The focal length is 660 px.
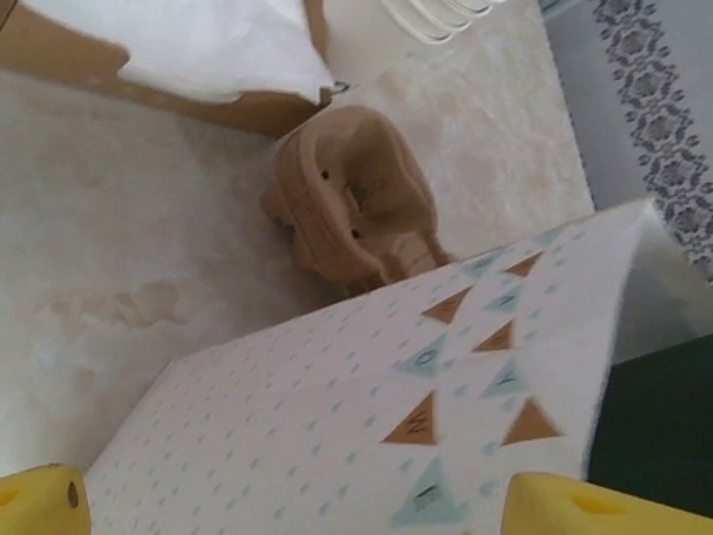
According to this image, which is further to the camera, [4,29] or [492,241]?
[492,241]

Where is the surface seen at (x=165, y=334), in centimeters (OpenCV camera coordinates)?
(-10.9, 3.8, 36.6)

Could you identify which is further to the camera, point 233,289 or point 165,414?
point 233,289

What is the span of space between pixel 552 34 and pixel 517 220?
400mm

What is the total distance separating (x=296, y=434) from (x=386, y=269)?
0.22 m

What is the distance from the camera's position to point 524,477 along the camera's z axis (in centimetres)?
9.1

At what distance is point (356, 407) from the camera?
0.19 m

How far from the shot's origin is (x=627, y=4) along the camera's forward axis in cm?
86.6

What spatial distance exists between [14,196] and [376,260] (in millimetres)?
206

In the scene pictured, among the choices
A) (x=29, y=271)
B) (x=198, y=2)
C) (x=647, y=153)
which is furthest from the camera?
(x=647, y=153)

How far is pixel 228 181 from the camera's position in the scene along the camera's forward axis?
1.408 ft

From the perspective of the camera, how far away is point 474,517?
13.0cm

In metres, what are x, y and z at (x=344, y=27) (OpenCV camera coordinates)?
(-0.008, -0.164, 0.447)

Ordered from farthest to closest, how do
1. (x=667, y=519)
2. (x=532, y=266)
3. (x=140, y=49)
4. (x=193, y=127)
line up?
(x=193, y=127), (x=140, y=49), (x=532, y=266), (x=667, y=519)

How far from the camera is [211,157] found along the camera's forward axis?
1.397ft

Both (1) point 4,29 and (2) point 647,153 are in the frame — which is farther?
(2) point 647,153

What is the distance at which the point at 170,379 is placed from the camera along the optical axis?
331 mm

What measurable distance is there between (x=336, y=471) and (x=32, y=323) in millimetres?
216

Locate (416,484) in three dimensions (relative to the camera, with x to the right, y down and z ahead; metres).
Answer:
(0.013, 0.048, 0.147)

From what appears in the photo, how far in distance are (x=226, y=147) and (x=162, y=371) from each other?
164mm

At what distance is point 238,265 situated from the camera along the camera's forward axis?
41.7 cm

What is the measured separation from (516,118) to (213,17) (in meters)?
0.43

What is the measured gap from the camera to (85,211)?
1.155ft
